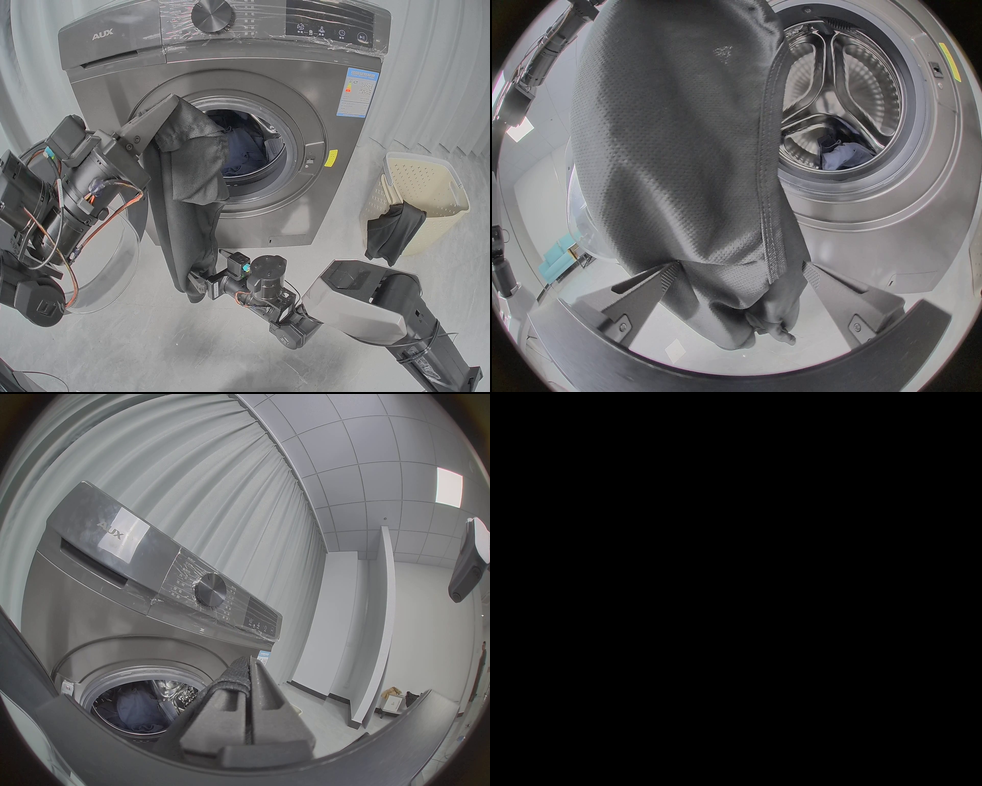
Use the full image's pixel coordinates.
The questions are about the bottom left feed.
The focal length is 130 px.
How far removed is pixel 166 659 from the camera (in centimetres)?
20.2

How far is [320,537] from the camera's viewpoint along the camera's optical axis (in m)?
2.449

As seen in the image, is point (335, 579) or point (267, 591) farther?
point (335, 579)

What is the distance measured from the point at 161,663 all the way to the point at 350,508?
8.981ft

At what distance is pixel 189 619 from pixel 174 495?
774 mm

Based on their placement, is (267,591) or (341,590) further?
(341,590)

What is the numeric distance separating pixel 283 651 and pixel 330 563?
222.8cm

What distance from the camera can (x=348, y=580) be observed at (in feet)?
7.363

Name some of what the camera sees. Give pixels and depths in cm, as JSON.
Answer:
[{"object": "fabric", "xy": [232, 673], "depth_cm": 6.3}]

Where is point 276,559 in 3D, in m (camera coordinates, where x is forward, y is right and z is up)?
(1.319, 0.326, 0.308)

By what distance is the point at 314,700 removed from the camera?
1532mm

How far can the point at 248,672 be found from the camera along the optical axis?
0.068 metres

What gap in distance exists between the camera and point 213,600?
227 millimetres

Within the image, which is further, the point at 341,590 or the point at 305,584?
the point at 341,590

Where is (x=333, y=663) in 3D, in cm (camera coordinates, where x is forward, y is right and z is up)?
(178.2, 148.0, -124.8)

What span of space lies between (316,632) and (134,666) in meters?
2.601

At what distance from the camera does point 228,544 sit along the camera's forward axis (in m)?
0.898

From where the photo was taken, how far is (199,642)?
9.16 inches
